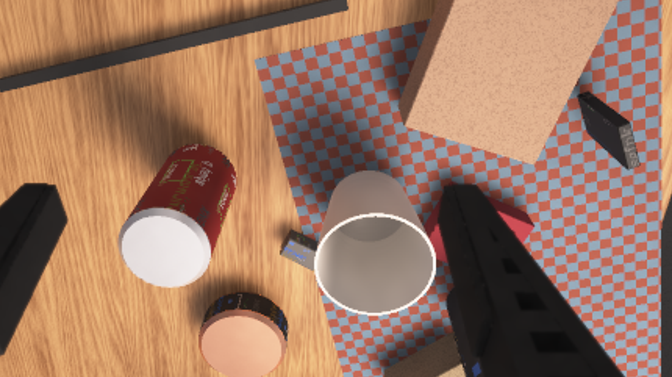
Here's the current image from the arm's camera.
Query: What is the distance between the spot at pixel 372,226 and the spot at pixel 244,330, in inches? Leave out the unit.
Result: 6
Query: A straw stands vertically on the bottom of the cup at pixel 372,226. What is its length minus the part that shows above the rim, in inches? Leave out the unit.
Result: 3
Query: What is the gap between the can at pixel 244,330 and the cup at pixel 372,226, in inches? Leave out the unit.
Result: 4
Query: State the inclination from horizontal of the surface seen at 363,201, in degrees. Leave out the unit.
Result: 84
